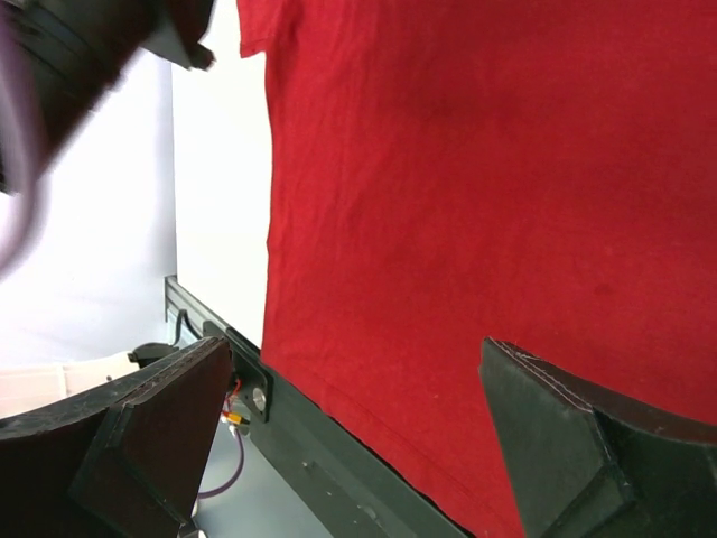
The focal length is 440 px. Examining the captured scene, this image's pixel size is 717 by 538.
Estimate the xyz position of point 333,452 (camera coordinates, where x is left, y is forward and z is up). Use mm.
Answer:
(24, 453, -191)

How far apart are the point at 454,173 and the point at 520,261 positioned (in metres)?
0.08

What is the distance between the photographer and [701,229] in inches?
7.85

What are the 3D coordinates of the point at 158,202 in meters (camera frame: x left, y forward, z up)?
(0.346, 0.767, 0.114)

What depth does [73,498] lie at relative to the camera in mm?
67

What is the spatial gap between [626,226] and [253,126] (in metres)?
0.41

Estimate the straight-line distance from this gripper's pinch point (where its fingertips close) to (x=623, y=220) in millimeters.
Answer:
164

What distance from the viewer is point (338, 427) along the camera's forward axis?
0.44 metres

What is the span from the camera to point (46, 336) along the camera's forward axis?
0.71 m

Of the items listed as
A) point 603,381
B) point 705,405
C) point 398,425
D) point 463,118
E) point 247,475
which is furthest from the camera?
point 247,475

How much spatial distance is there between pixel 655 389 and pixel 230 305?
512mm

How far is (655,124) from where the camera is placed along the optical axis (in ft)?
0.68

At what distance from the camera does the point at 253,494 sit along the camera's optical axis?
2.047 ft

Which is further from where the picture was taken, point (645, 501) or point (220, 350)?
point (220, 350)

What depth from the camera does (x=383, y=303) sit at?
1.212 feet

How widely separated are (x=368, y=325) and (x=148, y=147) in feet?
1.82

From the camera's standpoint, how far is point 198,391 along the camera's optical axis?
0.386 ft

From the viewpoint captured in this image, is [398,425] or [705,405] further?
[398,425]

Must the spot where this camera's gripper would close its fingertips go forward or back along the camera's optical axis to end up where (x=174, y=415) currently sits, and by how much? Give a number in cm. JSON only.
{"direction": "back", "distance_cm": 4.7}

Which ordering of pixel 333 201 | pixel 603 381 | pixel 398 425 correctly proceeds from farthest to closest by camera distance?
pixel 333 201 > pixel 398 425 > pixel 603 381

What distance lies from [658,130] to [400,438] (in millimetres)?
284

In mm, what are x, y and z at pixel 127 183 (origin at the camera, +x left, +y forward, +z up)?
(379, 725, 139)

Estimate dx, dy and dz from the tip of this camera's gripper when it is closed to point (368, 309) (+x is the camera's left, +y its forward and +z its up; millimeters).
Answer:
(-13, 236, -18)

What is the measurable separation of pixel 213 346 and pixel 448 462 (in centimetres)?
26.0

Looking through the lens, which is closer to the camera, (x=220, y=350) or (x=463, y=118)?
(x=220, y=350)

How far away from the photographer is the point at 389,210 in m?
0.35

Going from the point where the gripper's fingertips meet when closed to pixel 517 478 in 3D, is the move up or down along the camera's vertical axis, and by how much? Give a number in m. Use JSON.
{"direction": "down", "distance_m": 0.036}
